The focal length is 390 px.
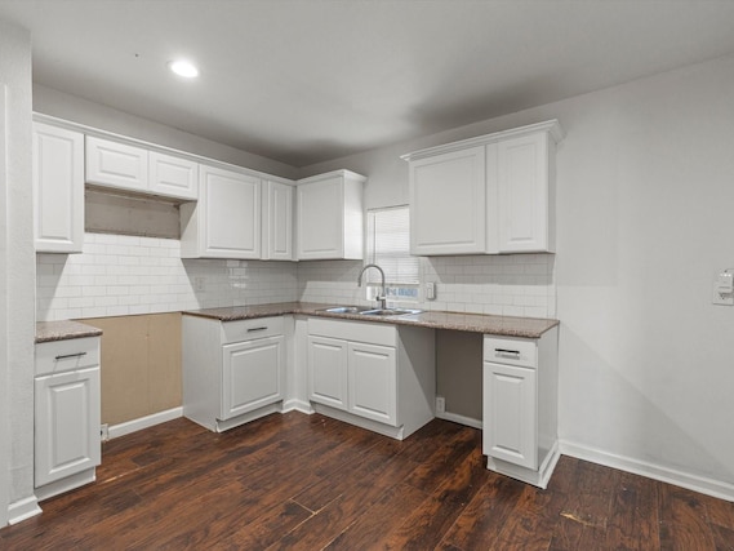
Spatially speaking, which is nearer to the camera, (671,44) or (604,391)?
(671,44)

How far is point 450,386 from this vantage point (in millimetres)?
3374

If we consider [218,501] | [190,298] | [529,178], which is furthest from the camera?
[190,298]

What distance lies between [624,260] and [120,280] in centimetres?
364

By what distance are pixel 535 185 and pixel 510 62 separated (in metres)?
0.78

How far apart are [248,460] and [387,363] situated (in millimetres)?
1177

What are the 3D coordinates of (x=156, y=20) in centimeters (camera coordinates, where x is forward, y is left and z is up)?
(191, 105, 128)

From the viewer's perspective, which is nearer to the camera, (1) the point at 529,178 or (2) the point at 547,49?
(2) the point at 547,49

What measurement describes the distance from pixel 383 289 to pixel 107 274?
2278mm

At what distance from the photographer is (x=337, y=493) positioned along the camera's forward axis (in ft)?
7.35

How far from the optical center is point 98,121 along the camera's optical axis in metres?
2.85

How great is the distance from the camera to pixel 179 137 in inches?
133

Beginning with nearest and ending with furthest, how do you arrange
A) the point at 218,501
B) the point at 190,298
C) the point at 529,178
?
the point at 218,501, the point at 529,178, the point at 190,298

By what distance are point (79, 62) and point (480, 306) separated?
3.21 meters

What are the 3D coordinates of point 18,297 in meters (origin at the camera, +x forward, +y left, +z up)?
(1.95, 1.80, -0.11)

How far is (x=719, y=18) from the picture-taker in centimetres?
199

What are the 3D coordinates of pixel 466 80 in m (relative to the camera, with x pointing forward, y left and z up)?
(2.56, -0.64, 1.26)

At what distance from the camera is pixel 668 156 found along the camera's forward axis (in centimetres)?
249

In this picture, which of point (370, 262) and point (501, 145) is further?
point (370, 262)

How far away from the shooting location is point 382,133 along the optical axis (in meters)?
3.50

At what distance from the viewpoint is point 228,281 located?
3803 millimetres

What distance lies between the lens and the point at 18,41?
6.34 ft

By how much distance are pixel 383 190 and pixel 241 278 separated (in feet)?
5.50
